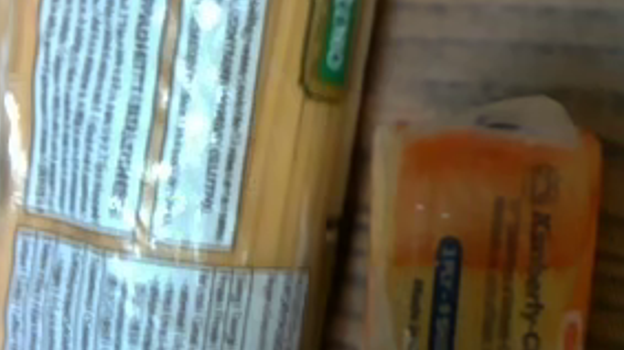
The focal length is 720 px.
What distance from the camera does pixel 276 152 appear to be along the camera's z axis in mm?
109

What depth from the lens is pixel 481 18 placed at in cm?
12.0

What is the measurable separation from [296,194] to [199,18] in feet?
0.095

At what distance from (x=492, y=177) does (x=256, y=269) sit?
0.047 meters

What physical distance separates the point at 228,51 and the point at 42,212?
0.036 metres

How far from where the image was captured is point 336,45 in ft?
0.363

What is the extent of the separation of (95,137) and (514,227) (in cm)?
6.3

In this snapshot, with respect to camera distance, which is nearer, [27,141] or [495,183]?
[495,183]

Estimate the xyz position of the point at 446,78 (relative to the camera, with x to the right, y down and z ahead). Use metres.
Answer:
(0.024, -0.017, 0.123)

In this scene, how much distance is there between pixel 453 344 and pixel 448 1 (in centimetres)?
6.9

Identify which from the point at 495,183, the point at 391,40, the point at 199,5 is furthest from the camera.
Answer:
the point at 391,40

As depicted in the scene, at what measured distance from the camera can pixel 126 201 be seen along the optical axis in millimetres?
109

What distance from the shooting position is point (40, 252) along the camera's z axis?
11.3cm

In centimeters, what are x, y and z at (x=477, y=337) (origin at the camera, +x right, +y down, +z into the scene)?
(1.7, 1.7, 7.4)

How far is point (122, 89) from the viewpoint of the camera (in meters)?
0.107

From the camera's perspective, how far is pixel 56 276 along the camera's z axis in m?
0.113

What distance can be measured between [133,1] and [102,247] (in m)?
0.035

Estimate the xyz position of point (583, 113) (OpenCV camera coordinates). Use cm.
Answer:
(4.5, -1.0, 11.3)

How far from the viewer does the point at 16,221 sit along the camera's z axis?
4.49 inches

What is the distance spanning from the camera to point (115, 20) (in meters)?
0.106

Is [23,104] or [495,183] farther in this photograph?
[23,104]

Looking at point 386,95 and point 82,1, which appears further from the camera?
point 386,95

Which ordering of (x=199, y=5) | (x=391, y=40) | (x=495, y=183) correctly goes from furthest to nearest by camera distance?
(x=391, y=40)
(x=199, y=5)
(x=495, y=183)
